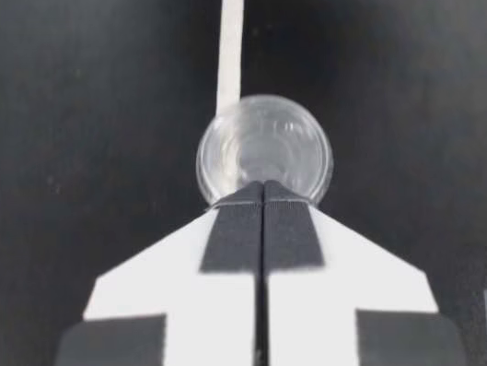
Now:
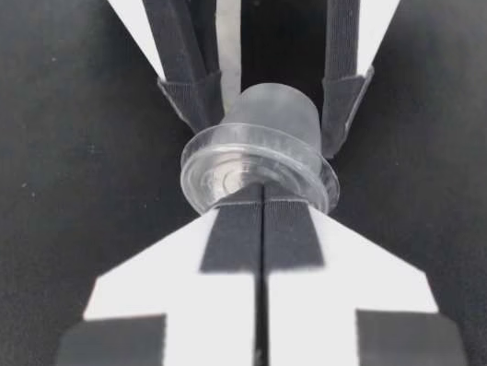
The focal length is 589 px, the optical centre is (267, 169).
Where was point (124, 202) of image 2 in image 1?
[137, 197]
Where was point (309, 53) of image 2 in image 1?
[299, 78]
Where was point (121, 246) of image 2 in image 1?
[133, 234]
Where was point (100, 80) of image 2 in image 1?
[119, 92]
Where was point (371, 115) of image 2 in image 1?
[349, 133]
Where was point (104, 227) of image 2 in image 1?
[119, 217]
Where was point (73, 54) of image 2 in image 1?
[95, 68]
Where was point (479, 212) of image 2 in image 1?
[434, 218]
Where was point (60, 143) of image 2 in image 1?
[82, 144]
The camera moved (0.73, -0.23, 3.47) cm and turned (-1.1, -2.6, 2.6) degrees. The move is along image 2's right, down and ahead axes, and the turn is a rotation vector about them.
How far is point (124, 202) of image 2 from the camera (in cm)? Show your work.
In image 1: (137, 197)
Lens distortion: small
With the camera's turn undone = (137, 197) rotated by (1.1, 2.6, -2.6) degrees = (166, 191)
Shift in x = 166 - 124 = 42 px
Pixels from centre = 166 - 267 = -101 px
Depth = (focal length · move right - pixels from centre · move ahead) / shift = (589 · 0.73 - (-101) · 3.47) / 42 = (429.97 - (-350.47)) / 42 = 780.44 / 42 = 18.6 cm
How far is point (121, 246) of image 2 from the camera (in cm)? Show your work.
In image 1: (133, 234)
Lens distortion: small
With the camera's turn undone = (133, 234) rotated by (1.1, 2.6, -2.6) degrees = (164, 227)
Shift in x = 164 - 121 = 43 px
Pixels from centre = 164 - 267 = -103 px
Depth = (focal length · move right - pixels from centre · move ahead) / shift = (589 · 0.73 - (-103) · 3.47) / 43 = (429.97 - (-357.41)) / 43 = 787.38 / 43 = 18.3 cm
